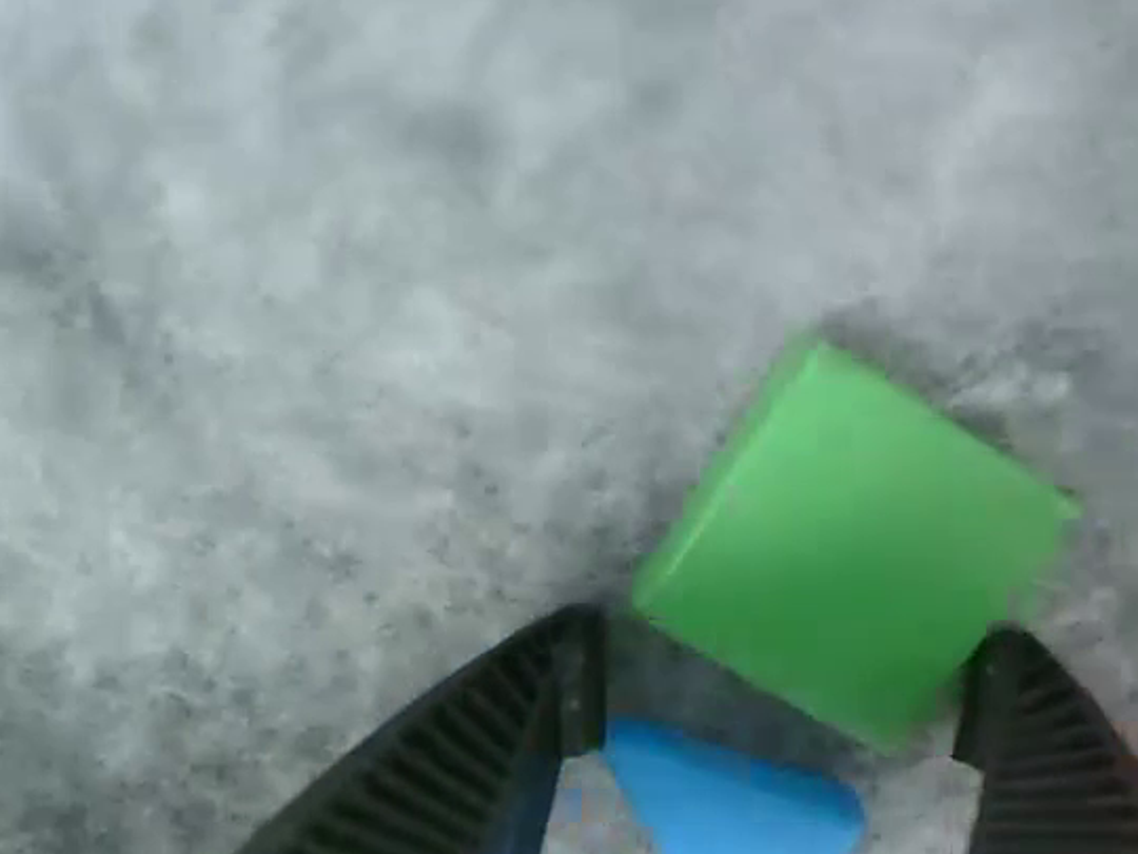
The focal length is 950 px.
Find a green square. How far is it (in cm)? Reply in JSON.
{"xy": [852, 542], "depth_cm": 10.4}
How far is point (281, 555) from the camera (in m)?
0.115
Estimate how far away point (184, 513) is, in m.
0.113
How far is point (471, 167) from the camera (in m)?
0.101
